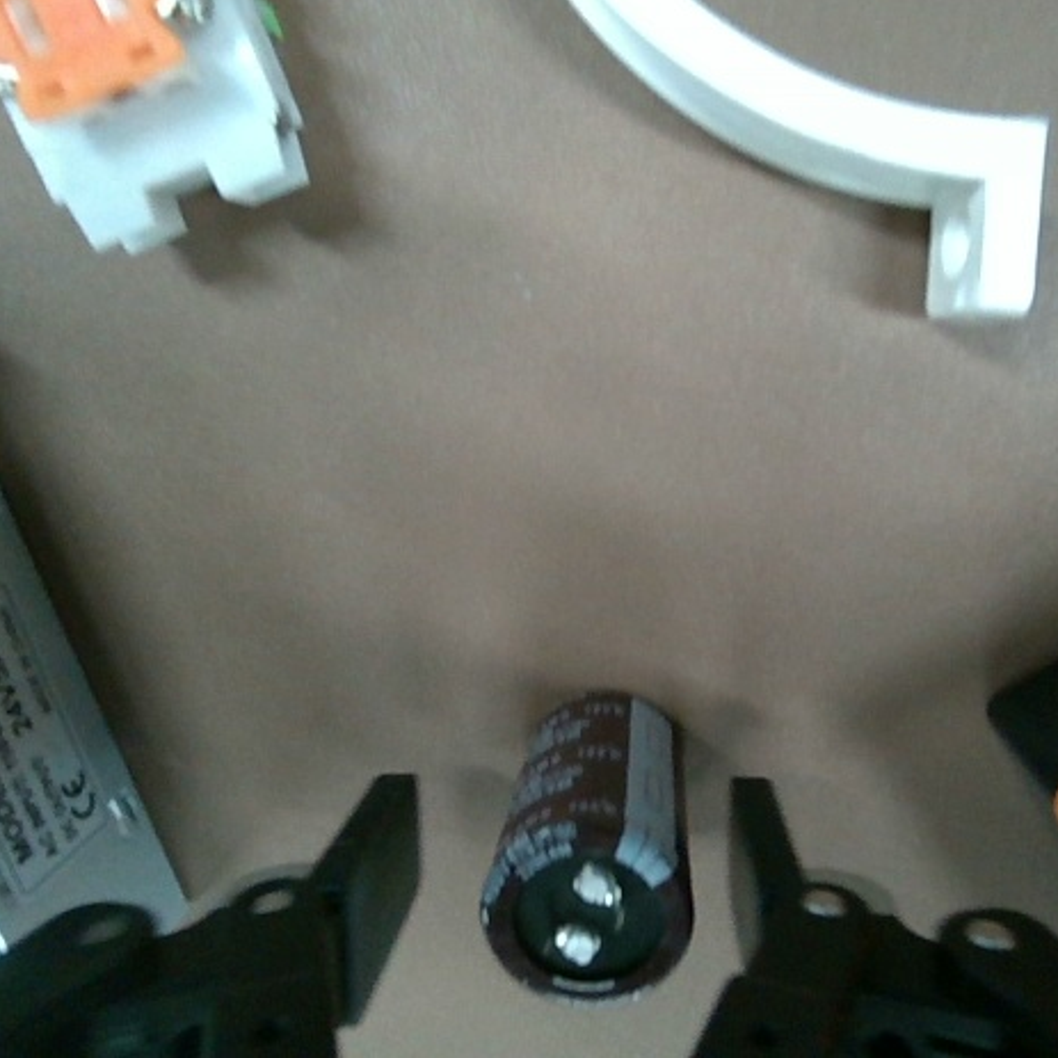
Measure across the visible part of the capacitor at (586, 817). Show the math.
True span: about 5.0 cm
Endpoints: (586, 695), (586, 997)
Span in pixels = 997 - 695 = 302 px
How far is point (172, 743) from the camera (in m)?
0.17
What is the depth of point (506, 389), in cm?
15.1
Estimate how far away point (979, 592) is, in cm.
15.7
